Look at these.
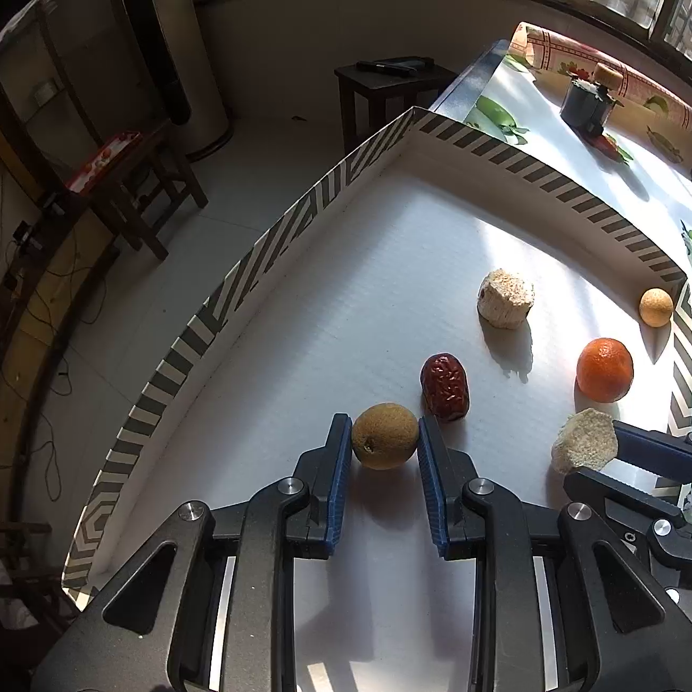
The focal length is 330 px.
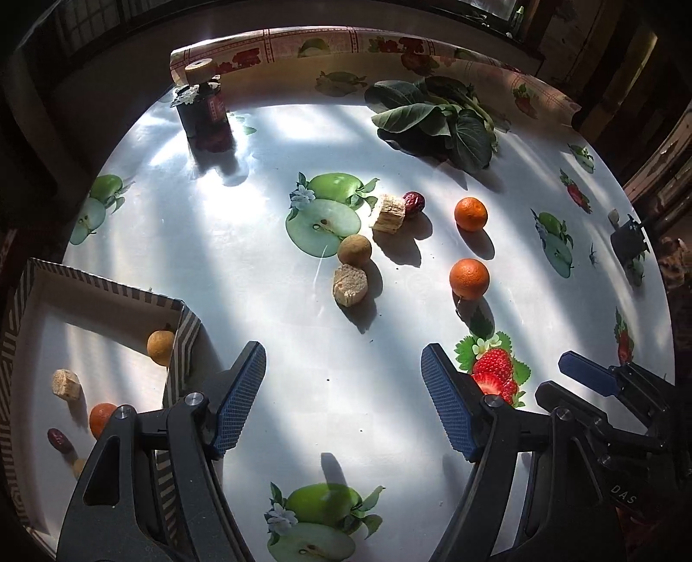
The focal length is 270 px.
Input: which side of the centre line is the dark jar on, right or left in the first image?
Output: right
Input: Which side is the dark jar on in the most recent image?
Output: left
